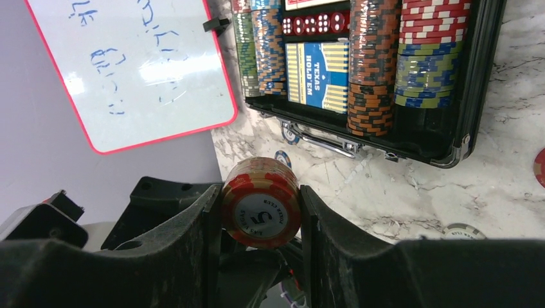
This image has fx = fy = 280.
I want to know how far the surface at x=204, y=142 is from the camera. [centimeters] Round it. Its depth is about 71 centimeters.
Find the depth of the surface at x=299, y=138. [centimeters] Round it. Roughly 38 centimeters.
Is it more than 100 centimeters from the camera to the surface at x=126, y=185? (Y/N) N.
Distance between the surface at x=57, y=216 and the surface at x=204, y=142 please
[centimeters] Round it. Around 53 centimeters.
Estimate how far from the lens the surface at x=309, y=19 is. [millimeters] 270 millimeters.
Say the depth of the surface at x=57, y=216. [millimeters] Its depth is about 184 millimeters.
